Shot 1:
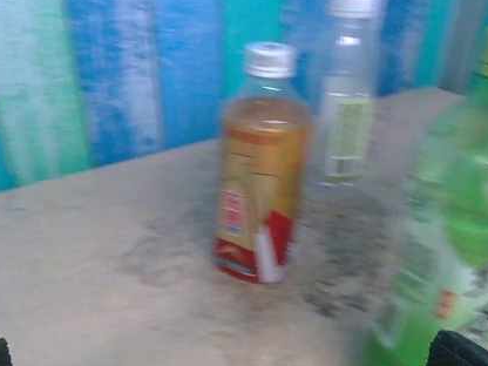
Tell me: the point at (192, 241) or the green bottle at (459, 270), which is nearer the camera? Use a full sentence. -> Between the point at (192, 241) and the green bottle at (459, 270), the one that comes first in depth is the green bottle at (459, 270).
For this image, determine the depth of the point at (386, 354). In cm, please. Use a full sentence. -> Along the camera's viewing axis, the point at (386, 354) is 25.7 cm out.
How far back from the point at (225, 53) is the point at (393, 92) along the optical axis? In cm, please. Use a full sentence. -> Along the optical axis, the point at (393, 92) is offset behind the point at (225, 53) by 20.8 cm.
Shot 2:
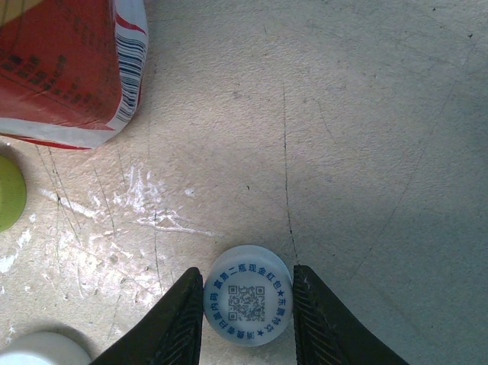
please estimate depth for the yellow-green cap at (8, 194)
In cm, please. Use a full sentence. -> The camera is separated from the yellow-green cap at (8, 194) by 10.4 cm.
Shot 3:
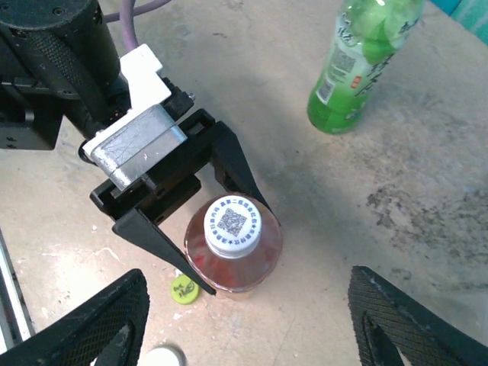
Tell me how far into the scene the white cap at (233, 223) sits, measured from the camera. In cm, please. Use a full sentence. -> By my estimate, the white cap at (233, 223) is 15.2 cm from the camera.
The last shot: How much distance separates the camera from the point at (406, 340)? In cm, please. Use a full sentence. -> The camera sees the point at (406, 340) at a depth of 6.2 cm.
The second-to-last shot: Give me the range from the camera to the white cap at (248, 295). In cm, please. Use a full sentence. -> The picture puts the white cap at (248, 295) at a depth of 9.1 cm.
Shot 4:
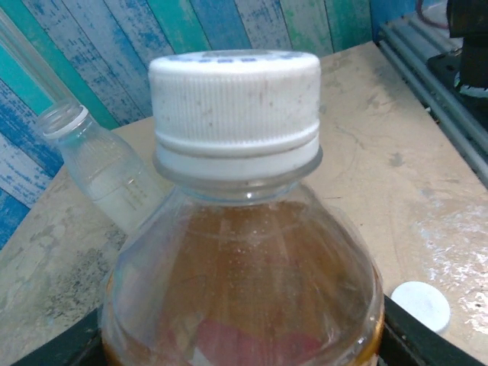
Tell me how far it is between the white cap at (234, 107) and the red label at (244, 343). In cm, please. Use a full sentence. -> As the crow flies, the white cap at (234, 107) to the red label at (244, 343) is 3.9 cm.
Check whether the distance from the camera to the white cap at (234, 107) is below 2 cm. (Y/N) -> N
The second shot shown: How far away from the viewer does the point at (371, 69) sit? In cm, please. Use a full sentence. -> The distance from the camera to the point at (371, 69) is 10.4 cm.
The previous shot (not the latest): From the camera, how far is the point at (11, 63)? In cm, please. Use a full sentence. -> The distance from the camera to the point at (11, 63) is 17.9 cm.
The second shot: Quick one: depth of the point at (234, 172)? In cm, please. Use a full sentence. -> Along the camera's viewing axis, the point at (234, 172) is 10.6 cm out.
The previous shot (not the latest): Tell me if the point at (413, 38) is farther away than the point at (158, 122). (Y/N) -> Y
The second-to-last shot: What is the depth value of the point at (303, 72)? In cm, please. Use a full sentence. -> The point at (303, 72) lies at roughly 43.1 cm from the camera.
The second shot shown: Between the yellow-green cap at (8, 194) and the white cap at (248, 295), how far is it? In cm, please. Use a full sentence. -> The vector from the white cap at (248, 295) to the yellow-green cap at (8, 194) has a length of 9.0 cm.
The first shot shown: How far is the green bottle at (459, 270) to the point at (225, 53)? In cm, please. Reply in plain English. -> Straight-line distance, the green bottle at (459, 270) to the point at (225, 53): 46.3 cm.
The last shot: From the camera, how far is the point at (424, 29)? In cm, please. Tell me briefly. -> The point at (424, 29) sits 51.7 cm from the camera.
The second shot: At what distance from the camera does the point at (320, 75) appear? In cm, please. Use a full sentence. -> By my estimate, the point at (320, 75) is 10.5 cm from the camera.
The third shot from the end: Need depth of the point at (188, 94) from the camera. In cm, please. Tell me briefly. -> The point at (188, 94) sits 10.7 cm from the camera.
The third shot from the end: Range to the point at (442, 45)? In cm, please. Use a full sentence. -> The range from the camera to the point at (442, 45) is 10.2 cm.
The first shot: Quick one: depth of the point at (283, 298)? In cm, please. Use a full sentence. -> The range from the camera to the point at (283, 298) is 36.3 cm.
